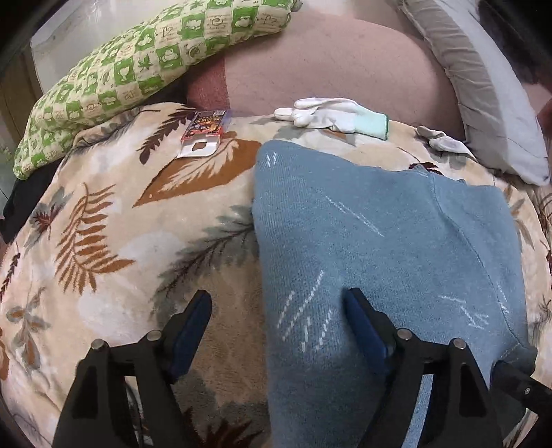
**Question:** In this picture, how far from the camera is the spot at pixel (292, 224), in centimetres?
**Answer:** ~13 cm

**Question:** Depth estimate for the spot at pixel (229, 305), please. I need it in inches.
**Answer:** ~6 in

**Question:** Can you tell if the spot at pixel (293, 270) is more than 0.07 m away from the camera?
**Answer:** yes

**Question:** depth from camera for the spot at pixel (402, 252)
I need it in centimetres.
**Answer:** ~12 cm

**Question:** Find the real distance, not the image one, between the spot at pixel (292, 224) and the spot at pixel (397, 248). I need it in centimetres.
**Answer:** ~7 cm

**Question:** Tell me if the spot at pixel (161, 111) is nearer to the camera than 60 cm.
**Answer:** yes

